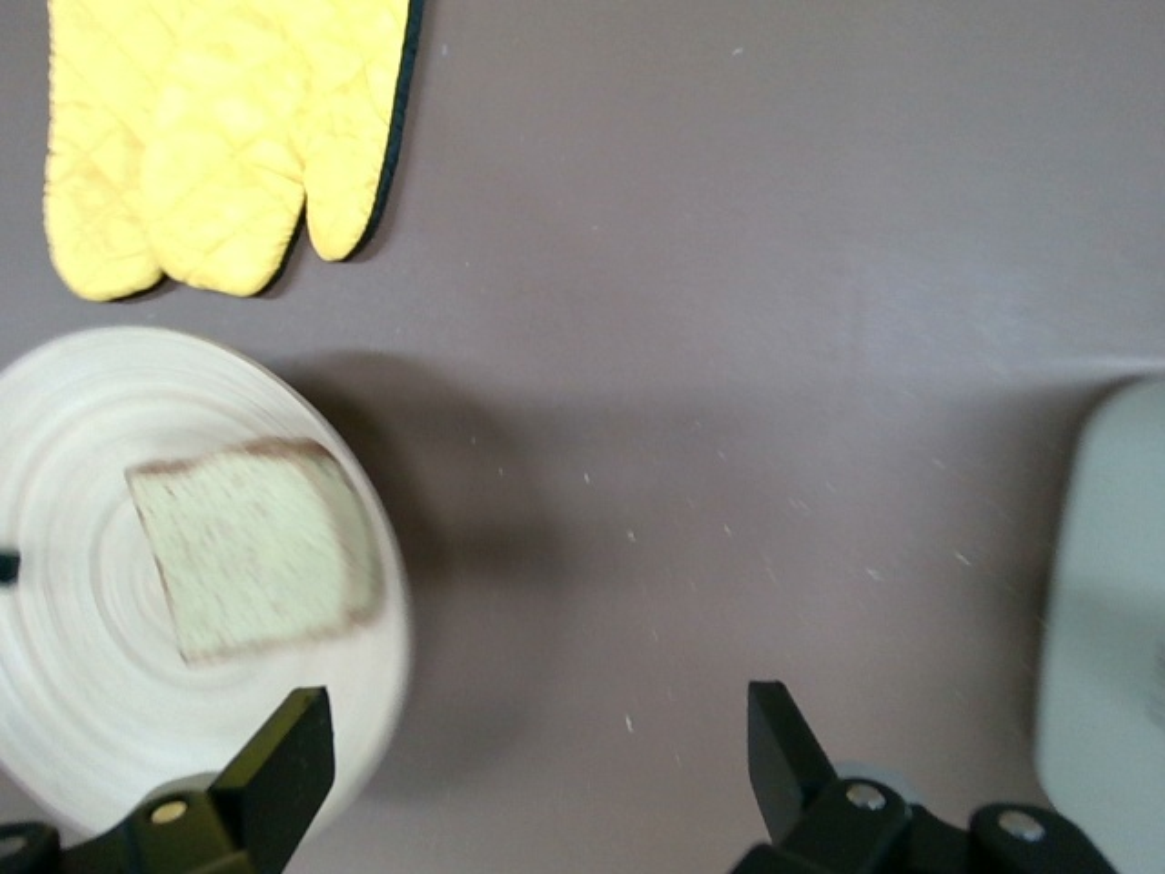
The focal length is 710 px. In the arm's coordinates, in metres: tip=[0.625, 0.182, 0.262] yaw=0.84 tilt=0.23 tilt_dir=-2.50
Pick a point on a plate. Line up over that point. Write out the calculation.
Plate: pixel (71, 720)
Spot straight below the gripper: (665, 508)
Offset right in the picture ~ -0.362 m
Offset up in the picture ~ -0.131 m
Picture right, in the arm's axes = (cos(yaw), sin(yaw)) = (cos(0.84), sin(0.84)) = (0.667, 0.745)
Picture up, in the arm's axes = (-sin(yaw), cos(yaw)) = (-0.745, 0.667)
Move = offset right * picture right + offset up * picture up = -0.362 * (0.667, 0.745) + (-0.131) * (-0.745, 0.667) = (-0.144, -0.357) m
Goal = tip + move = (0.625, 0.182) + (-0.144, -0.357) = (0.481, -0.175) m
Length of the move = sqrt((-0.144)**2 + (-0.357)**2) = 0.385 m
Already lined up (within 0.02 m)? 0.385 >= 0.02, so no
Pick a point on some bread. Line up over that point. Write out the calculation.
Bread: pixel (255, 547)
Spot straight below the gripper: (665, 508)
Offset right in the picture ~ -0.196 m
Offset up in the picture ~ -0.006 m
Picture right, in the arm's axes = (cos(yaw), sin(yaw)) = (cos(0.84), sin(0.84)) = (0.667, 0.745)
Picture up, in the arm's axes = (-sin(yaw), cos(yaw)) = (-0.745, 0.667)
Move = offset right * picture right + offset up * picture up = -0.196 * (0.667, 0.745) + (-0.006) * (-0.745, 0.667) = (-0.126, -0.150) m
Goal = tip + move = (0.625, 0.182) + (-0.126, -0.150) = (0.499, 0.032) m
Length of the move = sqrt((-0.126)**2 + (-0.150)**2) = 0.196 m
Already lined up (within 0.02 m)? 0.196 >= 0.02, so no
